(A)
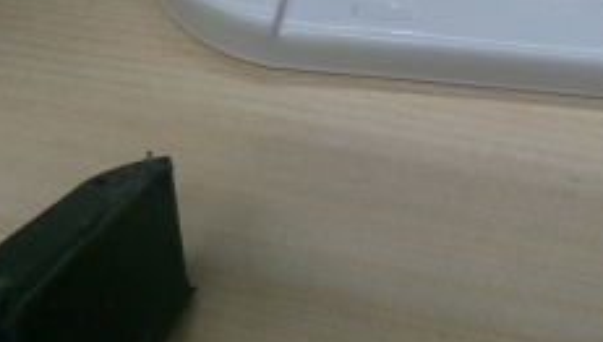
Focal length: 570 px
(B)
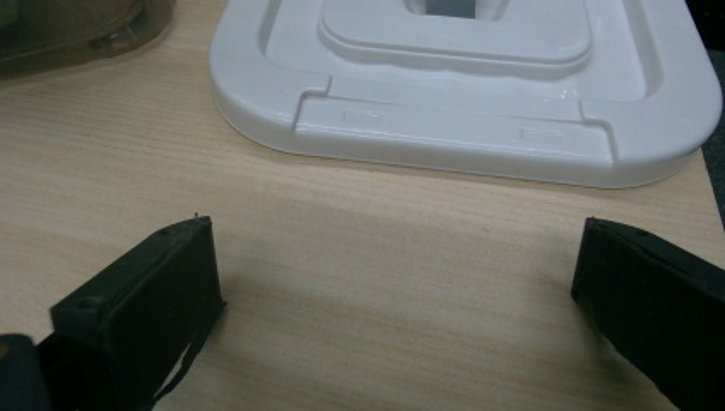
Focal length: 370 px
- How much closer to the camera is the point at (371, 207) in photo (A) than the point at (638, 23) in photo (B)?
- 3.0 centimetres.
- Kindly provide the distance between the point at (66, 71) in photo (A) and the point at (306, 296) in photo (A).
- About 7.0 centimetres.
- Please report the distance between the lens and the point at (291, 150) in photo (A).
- About 10.8 centimetres.
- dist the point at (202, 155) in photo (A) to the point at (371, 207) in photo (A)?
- About 3.4 centimetres.
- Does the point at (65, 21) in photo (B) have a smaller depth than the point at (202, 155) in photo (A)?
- No.
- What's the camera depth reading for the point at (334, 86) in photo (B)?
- About 11.6 centimetres.
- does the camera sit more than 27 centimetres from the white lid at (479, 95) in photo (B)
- No.
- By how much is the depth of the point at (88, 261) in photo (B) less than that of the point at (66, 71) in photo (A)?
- 2.5 centimetres.
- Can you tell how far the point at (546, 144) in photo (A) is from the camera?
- About 10.0 centimetres.
